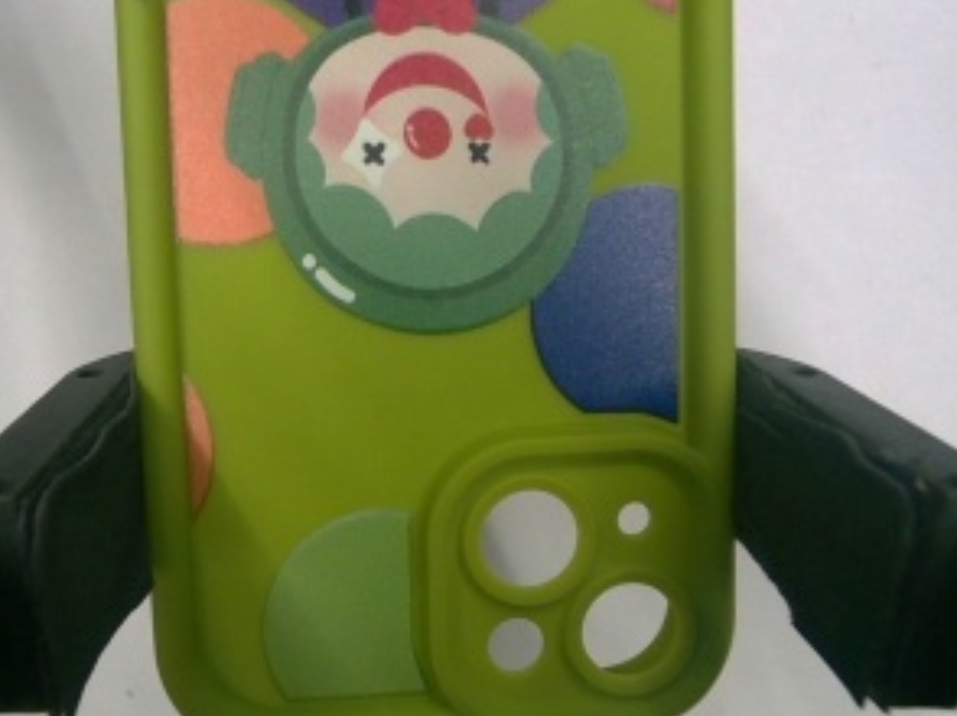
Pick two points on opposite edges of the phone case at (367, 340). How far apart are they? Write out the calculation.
Actual size ≈ 6.9 cm
Endpoints: (138, 340), (730, 340)
Size in the image = 730 - 138 = 592 px
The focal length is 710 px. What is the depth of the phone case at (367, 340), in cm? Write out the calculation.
Distance from the camera = focal length · actual size / size in the image = 710 · 6.9 / 592 = 8.3 cm
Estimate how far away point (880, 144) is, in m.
0.184
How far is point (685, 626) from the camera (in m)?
0.086
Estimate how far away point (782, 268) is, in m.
0.173
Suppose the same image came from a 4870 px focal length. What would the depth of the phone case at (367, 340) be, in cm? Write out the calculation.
Distance from the camera = focal length · actual size / size in the image = 4870 · 6.9 / 592 = 56.8 cm
